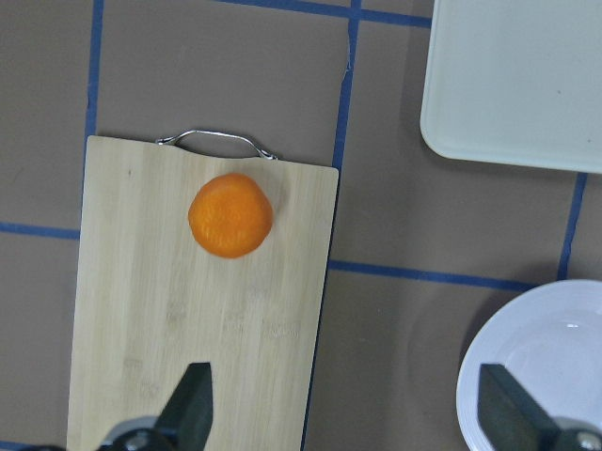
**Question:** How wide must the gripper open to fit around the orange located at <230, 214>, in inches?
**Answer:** ~2.7 inches

